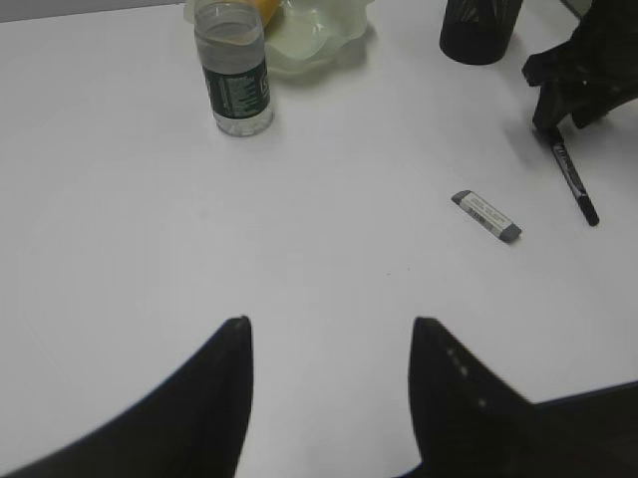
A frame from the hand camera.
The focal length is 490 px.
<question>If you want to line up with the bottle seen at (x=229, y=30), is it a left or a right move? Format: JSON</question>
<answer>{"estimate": "left"}</answer>
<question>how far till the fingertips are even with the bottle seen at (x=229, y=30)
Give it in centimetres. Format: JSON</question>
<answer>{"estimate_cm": 33.9}</answer>
